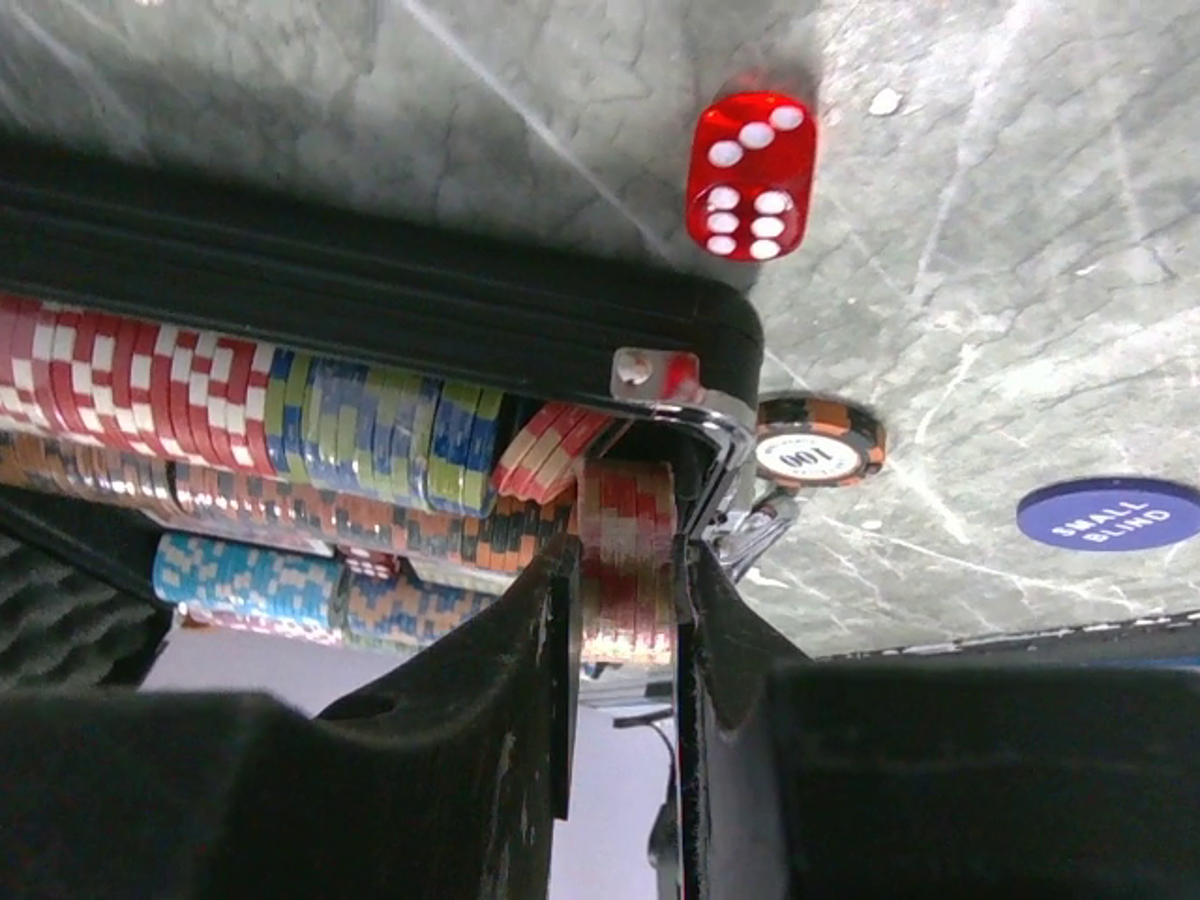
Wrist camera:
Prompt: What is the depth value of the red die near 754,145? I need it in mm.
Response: 112 millimetres

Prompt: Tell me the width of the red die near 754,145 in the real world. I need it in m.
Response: 0.017 metres

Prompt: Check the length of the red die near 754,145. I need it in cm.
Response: 2.3 centimetres

